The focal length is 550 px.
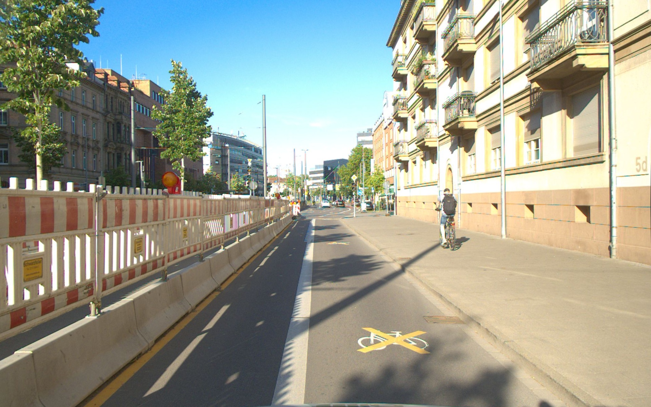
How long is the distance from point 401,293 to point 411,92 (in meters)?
33.2

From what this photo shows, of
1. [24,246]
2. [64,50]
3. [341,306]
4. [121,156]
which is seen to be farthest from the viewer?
[121,156]

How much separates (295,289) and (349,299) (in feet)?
4.10

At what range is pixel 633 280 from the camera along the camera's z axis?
364 inches

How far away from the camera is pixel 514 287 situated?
914 cm

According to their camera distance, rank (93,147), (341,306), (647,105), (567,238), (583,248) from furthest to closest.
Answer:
(93,147) → (567,238) → (583,248) → (647,105) → (341,306)

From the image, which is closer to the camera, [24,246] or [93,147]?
[24,246]

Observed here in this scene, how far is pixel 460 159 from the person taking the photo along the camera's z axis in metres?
26.4

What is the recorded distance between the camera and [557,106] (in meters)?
15.5

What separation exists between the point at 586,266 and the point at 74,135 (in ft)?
210

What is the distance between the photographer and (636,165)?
11.7 meters

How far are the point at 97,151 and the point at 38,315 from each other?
7299cm

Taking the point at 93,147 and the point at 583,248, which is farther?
the point at 93,147

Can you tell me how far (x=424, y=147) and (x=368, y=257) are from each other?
2003 cm

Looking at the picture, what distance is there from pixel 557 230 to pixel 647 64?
5.63m

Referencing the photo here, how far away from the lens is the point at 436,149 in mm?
32278

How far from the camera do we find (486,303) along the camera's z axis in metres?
7.91

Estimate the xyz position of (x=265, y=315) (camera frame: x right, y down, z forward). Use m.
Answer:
(-0.88, 1.50, 7.45)

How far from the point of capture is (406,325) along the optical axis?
699 cm

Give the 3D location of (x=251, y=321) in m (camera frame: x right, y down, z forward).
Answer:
(-1.04, 1.49, 7.10)

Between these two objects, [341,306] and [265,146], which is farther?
[265,146]

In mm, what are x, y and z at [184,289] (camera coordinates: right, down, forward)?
(-2040, 1182, 7638)

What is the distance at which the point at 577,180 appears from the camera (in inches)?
568
